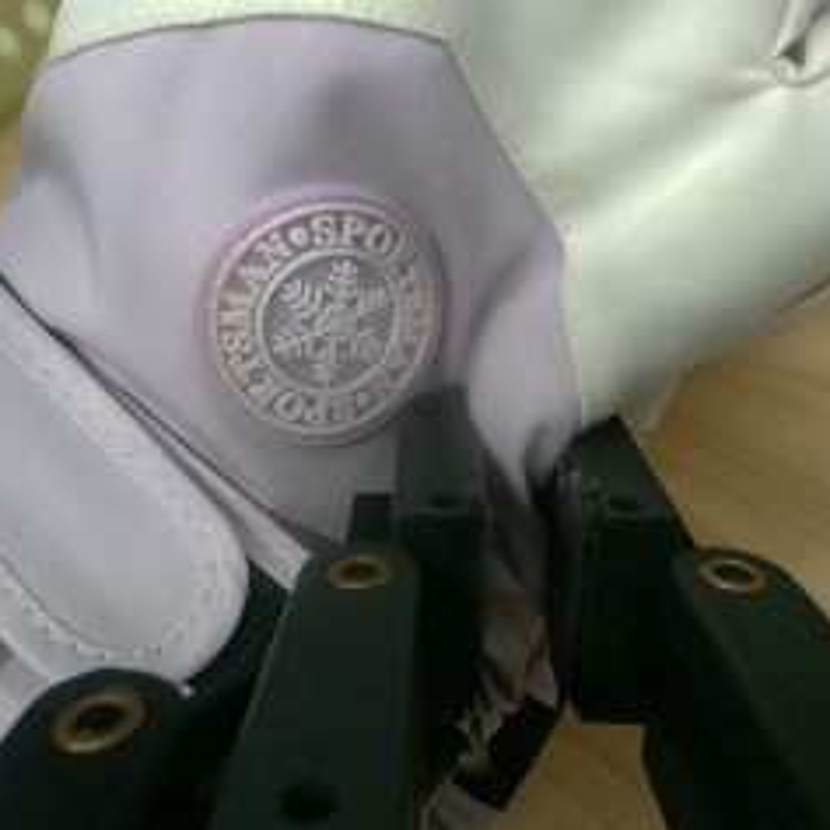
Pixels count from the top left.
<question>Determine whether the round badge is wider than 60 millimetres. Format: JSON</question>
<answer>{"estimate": false}</answer>
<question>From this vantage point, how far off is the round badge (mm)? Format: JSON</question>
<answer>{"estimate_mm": 85}</answer>
